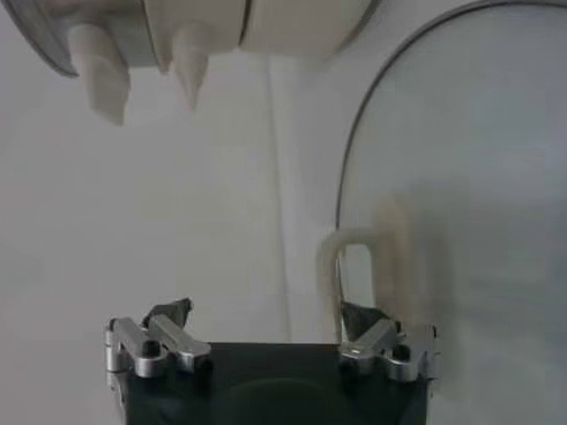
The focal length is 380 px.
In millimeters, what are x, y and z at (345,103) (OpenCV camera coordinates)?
(50, -89, 317)

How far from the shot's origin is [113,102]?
0.823 feet

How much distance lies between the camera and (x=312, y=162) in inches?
16.40

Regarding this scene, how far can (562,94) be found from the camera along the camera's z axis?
146 millimetres

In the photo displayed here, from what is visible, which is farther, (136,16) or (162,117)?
(162,117)

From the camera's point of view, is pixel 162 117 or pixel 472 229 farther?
pixel 162 117

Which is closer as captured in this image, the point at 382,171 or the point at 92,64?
the point at 92,64

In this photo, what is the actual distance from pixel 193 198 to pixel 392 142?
1.207ft

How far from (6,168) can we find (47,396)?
0.340 meters

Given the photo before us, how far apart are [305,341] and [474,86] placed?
41.7 cm

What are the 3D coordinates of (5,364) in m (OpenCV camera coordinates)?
(-0.406, 0.221, 0.515)

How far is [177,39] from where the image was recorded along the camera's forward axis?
233 mm

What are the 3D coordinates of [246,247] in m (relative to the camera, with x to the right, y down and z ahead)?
(-0.058, 0.054, 0.579)

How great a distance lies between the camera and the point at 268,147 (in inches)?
22.63

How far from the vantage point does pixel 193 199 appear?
559mm

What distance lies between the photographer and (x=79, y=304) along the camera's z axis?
532 millimetres

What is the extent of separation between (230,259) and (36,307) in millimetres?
291

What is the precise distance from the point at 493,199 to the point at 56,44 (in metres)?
0.258

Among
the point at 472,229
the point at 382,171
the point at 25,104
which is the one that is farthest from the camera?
the point at 25,104

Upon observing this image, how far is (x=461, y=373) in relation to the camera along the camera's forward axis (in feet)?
0.712

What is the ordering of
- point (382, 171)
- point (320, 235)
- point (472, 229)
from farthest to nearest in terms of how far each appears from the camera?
point (320, 235), point (382, 171), point (472, 229)

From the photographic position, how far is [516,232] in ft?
0.564

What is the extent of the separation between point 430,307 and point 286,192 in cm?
31.3
